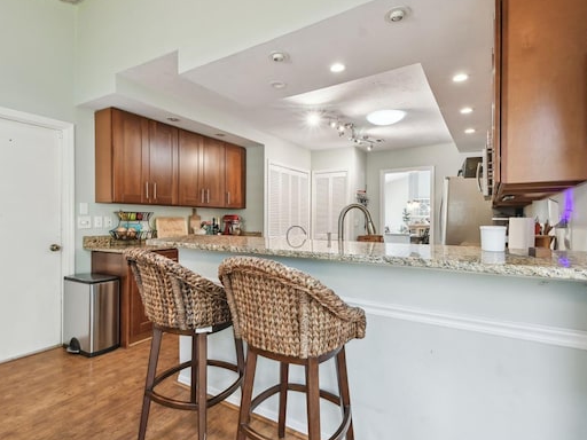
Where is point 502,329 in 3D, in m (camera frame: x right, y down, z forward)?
(0.78, 0.41, 1.28)

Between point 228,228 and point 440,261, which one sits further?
point 228,228

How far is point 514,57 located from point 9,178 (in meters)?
3.64

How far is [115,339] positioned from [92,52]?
268 cm

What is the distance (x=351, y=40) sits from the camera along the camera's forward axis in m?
2.07

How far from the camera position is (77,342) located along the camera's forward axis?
3.01m

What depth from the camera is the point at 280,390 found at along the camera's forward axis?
163 cm

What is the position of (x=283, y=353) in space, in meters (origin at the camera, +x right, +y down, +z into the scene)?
(-0.03, 0.47, 1.21)

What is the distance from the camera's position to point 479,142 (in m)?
4.59

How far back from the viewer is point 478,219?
4351 mm

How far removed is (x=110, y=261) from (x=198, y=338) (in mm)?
2145

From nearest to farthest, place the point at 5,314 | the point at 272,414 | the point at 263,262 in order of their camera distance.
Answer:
the point at 263,262, the point at 272,414, the point at 5,314

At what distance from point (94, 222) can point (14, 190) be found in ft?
2.33

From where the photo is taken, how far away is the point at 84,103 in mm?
3273

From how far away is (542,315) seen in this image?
1212 millimetres

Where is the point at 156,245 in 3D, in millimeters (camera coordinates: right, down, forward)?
(-841, 158, 2098)

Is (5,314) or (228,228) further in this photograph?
(228,228)

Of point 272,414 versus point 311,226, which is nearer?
point 272,414

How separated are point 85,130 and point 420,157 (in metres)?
5.26

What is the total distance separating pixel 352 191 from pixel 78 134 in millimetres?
4329

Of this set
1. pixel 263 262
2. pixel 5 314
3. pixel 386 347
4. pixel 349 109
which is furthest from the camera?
pixel 349 109

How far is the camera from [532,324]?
1.23 metres

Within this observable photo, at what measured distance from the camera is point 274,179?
17.7 feet
